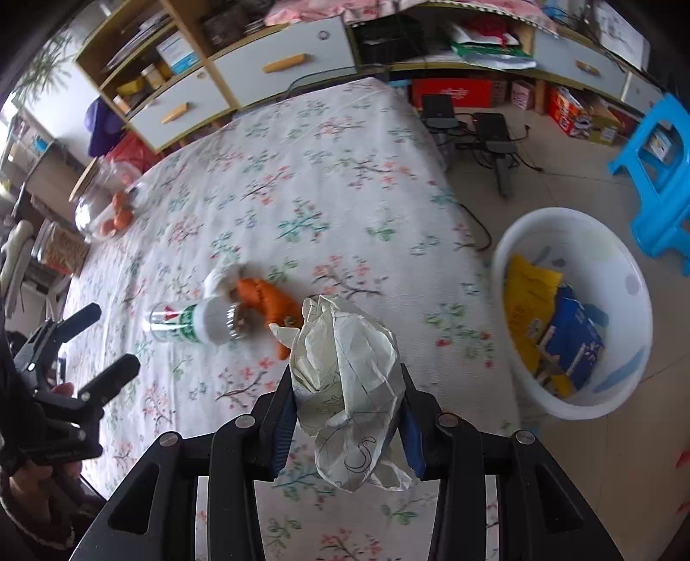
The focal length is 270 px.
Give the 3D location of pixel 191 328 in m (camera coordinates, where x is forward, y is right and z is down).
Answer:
(0.174, -0.116, 0.018)

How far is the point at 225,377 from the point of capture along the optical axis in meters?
0.191

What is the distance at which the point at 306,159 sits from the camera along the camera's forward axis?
0.250 m

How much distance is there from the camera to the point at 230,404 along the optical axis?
0.182 m

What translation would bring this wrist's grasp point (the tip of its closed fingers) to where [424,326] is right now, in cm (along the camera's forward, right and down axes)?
(3.8, 4.9, -2.2)

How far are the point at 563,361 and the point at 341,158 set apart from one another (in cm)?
29.4

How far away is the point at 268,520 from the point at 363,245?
0.733 feet

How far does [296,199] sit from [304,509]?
257 millimetres

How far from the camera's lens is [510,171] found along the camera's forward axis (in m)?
0.549

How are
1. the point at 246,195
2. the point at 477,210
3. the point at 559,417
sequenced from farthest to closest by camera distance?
the point at 477,210 → the point at 246,195 → the point at 559,417

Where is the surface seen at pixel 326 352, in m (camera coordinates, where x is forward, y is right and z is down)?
(0.103, -0.008, 0.019)

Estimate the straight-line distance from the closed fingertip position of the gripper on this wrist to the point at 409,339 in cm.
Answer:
5.6

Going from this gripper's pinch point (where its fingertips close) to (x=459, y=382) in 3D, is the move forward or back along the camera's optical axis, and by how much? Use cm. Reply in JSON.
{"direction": "forward", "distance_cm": 2.0}

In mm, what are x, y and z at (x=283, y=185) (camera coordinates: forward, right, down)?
(244, -64, -119)

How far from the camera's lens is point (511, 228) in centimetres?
18.9

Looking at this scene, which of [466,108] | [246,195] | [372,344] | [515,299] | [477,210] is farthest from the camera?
[466,108]

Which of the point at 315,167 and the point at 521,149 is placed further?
the point at 521,149

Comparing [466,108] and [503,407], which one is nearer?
[503,407]

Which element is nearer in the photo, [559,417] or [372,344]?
[372,344]

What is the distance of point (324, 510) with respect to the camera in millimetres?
139

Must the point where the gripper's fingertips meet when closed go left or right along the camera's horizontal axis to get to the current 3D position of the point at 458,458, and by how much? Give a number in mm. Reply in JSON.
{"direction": "right", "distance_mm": 29}

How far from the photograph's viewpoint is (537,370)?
0.219 m

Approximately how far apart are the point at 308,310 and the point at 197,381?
0.501ft

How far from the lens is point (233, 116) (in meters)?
0.651

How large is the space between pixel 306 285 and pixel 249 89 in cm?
74.8

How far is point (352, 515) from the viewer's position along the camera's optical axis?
0.438 feet

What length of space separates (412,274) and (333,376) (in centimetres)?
10.8
